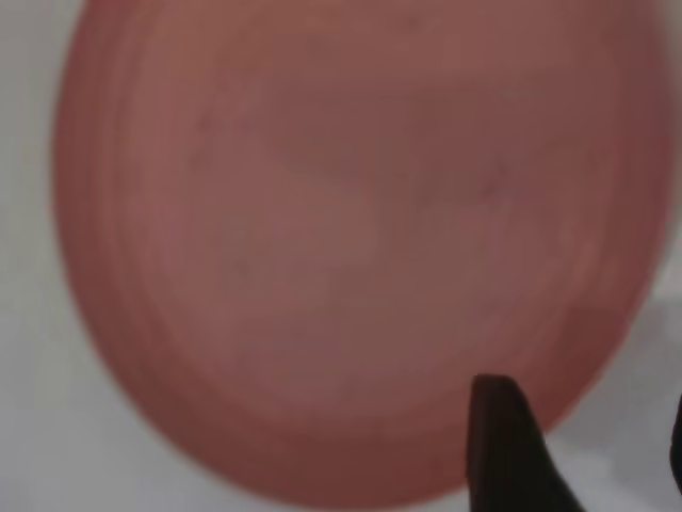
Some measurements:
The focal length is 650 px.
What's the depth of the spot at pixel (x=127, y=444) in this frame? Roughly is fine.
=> 26 cm
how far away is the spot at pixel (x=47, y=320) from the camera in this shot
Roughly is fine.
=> 28 cm
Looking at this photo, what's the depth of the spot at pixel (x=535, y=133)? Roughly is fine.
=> 18 cm
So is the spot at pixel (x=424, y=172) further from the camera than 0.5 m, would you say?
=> nope
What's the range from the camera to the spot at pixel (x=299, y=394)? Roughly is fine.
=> 22 cm
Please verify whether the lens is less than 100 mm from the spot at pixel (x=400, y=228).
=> nope
